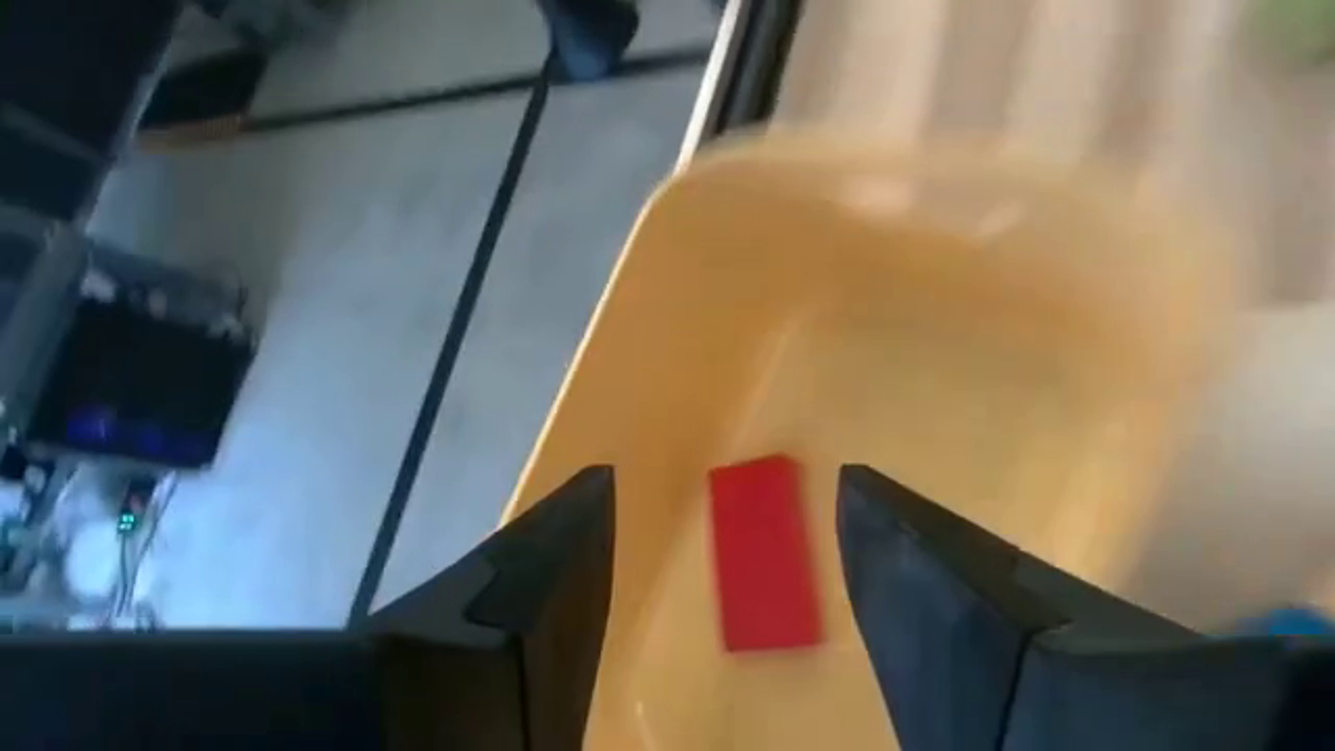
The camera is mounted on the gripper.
Operator: With the camera held level facing north, which way from centre lies the yellow bin at (933, 316), west or east?
Robot: east
Operator: If the robot kept only the right half of the image, would the part of the yellow bin at (933, 316) still be visible?
Robot: yes
